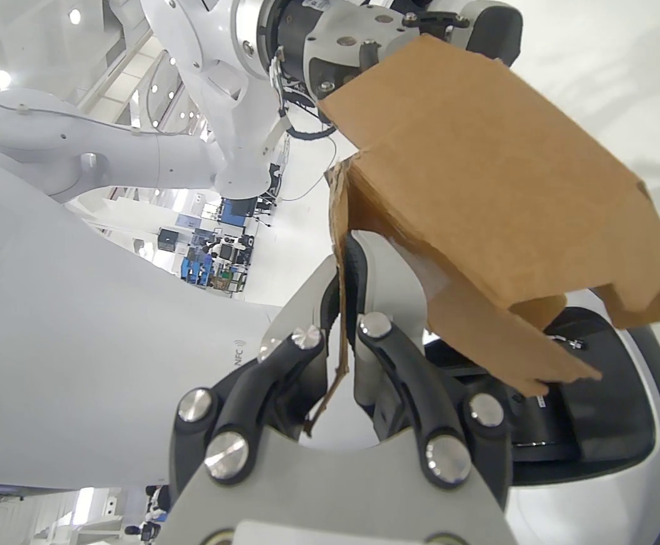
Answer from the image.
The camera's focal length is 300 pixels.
### From where this photo was taken, how far away is the carton @ (489, 187)?
A: 0.104 metres
B: 0.223 metres
C: 0.152 metres
D: 0.328 metres
A: 0.104 metres

### The spot at (423, 180) nearer to the lens than the spot at (26, 65)?
A: Yes
B: No
A: Yes

### Estimate the true distance between the spot at (423, 180) and the carton @ (489, 187). Use m.
0.023 metres

### Camera-to-spot at (125, 392) range?
A: 0.254 metres
B: 0.170 metres
A: 0.254 metres

### What's the camera depth reading for the spot at (166, 32)?
A: 0.104 metres
B: 0.480 metres
C: 0.223 metres
D: 0.048 metres
C: 0.223 metres

### The spot at (218, 240) vs the spot at (79, 43), which is nearer the lens?
A: the spot at (218, 240)
B: the spot at (79, 43)
B: the spot at (79, 43)

### Tell me the distance from the viewpoint to the spot at (637, 510).
A: 0.177 metres
B: 0.386 metres
C: 0.841 metres
D: 0.082 metres
B: 0.386 metres

